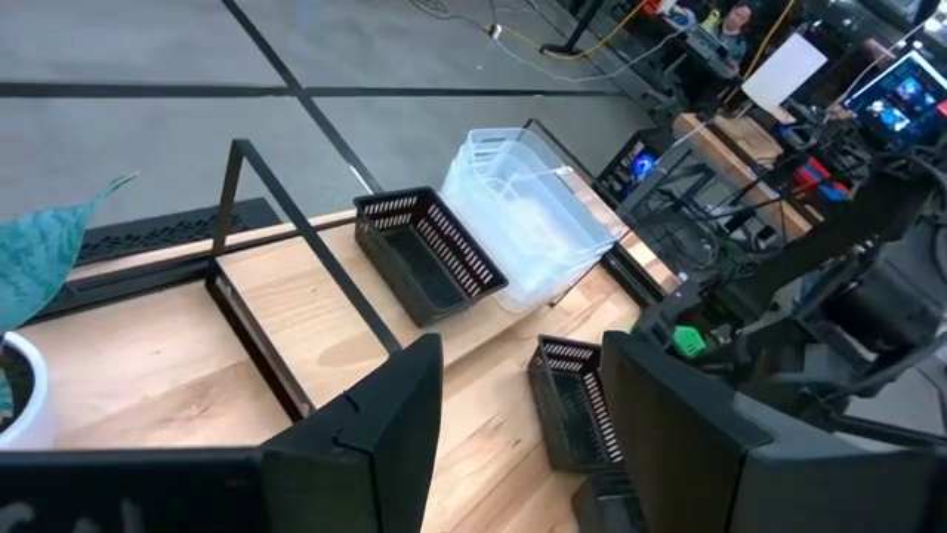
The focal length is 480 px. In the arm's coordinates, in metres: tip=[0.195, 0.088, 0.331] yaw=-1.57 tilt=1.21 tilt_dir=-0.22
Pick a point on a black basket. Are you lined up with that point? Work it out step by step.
Black basket: at (432, 264)
Going straight down, the gripper lands: below the image
Error right in the image ≈ 0.088 m
Error up in the image ≈ 0.335 m
Image right, in the arm's axes = (cos(yaw), sin(yaw)) = (cos(-1.57), sin(-1.57)) = (0.001, -1.000)
Image up, in the arm's axes = (-sin(yaw), cos(yaw)) = (1.000, 0.001)
Move = error right × image right + error up × image up = 0.088 × (0.001, -1.000) + 0.335 × (1.000, 0.001) = (0.335, -0.088) m
New position = tip + move = (0.195, 0.088) + (0.335, -0.088) = (0.530, 0.000) m
Distance to move = √(0.335² + (-0.088)²) = 0.346 m
Lined up (within 0.02 m)? 0.346 ≥ 0.02, so no
